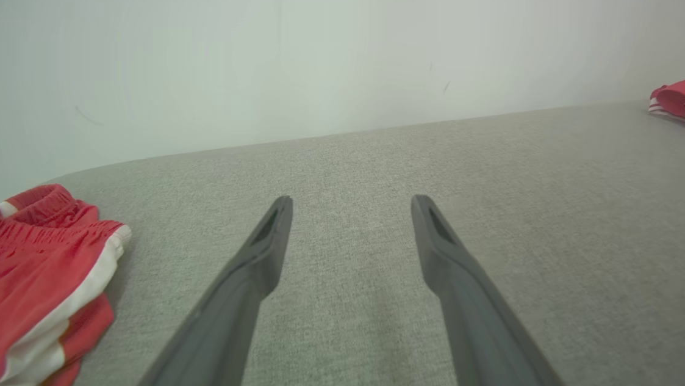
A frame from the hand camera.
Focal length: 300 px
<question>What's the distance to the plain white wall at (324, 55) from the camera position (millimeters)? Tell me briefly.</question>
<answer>It's about 457 mm away.</answer>
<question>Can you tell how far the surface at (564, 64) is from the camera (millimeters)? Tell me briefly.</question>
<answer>Approximately 519 mm.</answer>
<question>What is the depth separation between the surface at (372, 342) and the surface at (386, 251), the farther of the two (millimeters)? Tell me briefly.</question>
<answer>My estimate is 43 mm.</answer>
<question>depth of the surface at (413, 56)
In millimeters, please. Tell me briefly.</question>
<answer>The depth is 476 mm.</answer>
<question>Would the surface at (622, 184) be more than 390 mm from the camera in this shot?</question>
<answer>no</answer>
